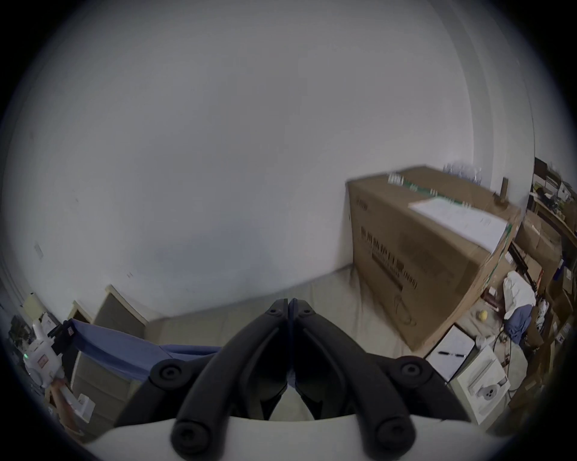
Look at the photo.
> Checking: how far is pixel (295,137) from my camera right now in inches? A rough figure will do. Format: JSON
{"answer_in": 22}
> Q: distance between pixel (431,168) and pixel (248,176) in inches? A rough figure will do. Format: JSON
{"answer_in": 35}
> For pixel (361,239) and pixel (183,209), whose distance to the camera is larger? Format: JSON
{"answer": "pixel (361,239)"}
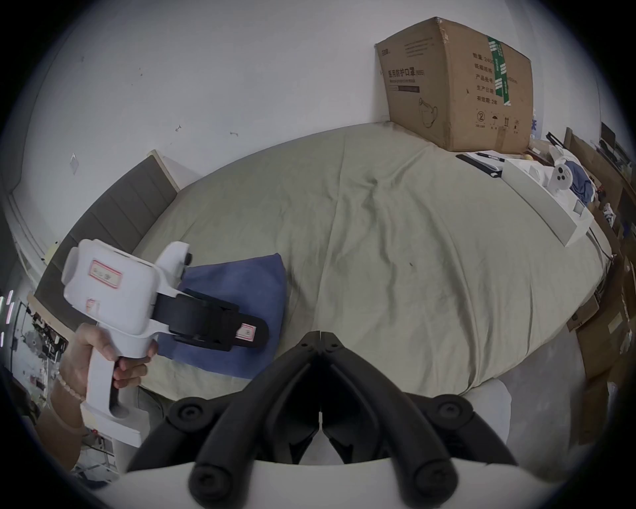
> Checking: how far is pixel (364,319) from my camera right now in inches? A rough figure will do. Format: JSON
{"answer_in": 9}
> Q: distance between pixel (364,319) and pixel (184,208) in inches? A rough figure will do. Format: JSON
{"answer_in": 35}
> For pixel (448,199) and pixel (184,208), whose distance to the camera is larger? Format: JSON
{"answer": "pixel (184,208)"}
